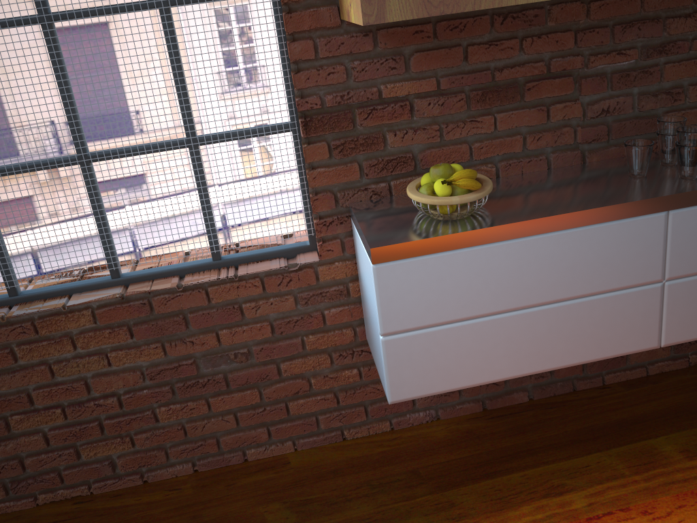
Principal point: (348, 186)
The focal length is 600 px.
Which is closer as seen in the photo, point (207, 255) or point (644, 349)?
point (644, 349)

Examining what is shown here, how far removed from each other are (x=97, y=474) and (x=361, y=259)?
3.78ft

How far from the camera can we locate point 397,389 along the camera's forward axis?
1.64 meters

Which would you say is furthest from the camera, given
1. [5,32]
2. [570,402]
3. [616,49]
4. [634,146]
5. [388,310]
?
[5,32]

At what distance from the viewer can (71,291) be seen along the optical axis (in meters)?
1.84

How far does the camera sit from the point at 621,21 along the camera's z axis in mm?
1783

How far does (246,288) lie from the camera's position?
1.84m

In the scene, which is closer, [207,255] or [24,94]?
[207,255]

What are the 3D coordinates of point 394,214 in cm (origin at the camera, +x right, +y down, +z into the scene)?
(13, 8, 168)

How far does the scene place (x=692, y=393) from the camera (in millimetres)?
2093

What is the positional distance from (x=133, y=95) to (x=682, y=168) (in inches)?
172

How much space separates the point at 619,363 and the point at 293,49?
1.61 metres

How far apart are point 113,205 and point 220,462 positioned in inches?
143

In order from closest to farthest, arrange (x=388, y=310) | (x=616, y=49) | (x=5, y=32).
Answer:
(x=388, y=310) < (x=616, y=49) < (x=5, y=32)

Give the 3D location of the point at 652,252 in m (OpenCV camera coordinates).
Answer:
(0.83, 0.18, 1.63)

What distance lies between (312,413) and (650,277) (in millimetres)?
1156

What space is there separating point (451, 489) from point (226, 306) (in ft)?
2.92

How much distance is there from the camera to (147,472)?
2.00m

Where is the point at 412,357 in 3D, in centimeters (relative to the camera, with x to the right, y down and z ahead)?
(17, 46, 161)

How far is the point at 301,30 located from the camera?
1.63 metres

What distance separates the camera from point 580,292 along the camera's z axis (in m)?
1.63

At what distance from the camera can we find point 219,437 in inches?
79.2

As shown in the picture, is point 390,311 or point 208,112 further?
point 208,112
